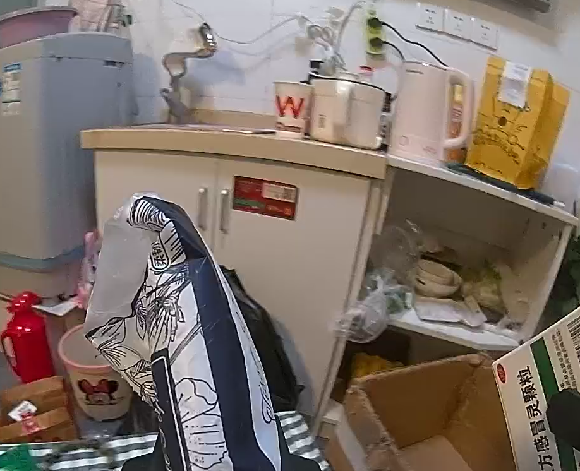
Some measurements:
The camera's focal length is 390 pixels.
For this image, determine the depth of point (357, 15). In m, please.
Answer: 1.053m.
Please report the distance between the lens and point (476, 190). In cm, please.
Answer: 110.8cm.
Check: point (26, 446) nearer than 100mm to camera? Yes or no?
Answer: No.
